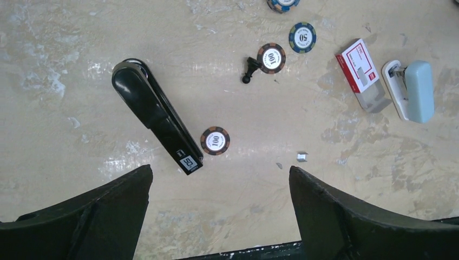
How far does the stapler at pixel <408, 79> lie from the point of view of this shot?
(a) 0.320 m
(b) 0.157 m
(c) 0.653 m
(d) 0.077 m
(a) 0.320 m

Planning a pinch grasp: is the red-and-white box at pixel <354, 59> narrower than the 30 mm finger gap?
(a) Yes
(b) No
(b) No

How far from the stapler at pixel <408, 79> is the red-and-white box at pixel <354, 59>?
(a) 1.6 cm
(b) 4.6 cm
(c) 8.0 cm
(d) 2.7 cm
(c) 8.0 cm

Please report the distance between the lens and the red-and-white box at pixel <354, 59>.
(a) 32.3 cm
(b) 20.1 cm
(a) 32.3 cm

